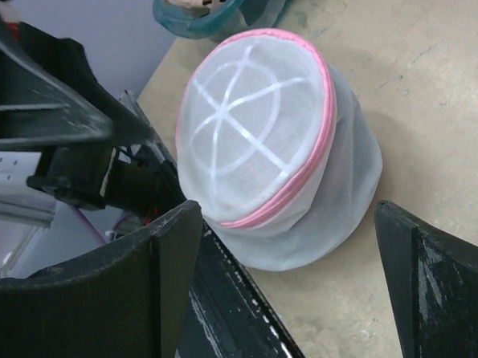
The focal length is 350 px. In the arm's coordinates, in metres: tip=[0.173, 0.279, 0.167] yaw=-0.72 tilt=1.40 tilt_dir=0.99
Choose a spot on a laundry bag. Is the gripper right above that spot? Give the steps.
Laundry bag: at (279, 157)
Spot straight below the gripper: (416, 263)
Gap right in the image ≈ -0.038 m
Gap up in the image ≈ 0.052 m
Image right, in the arm's axes = (cos(yaw), sin(yaw)) = (cos(-0.72), sin(-0.72)) = (0.752, -0.659)
Image up, in the arm's axes = (-sin(yaw), cos(yaw)) = (0.659, 0.752)
Move = gap right × image right + gap up × image up = -0.038 × (0.752, -0.659) + 0.052 × (0.659, 0.752) = (0.006, 0.064) m
New position = tip + move = (0.173, 0.279) + (0.006, 0.064) = (0.179, 0.343) m
Distance to move = √(0.006² + 0.064²) = 0.064 m
Lined up (within 0.02 m)? 0.064 ≥ 0.02, so no
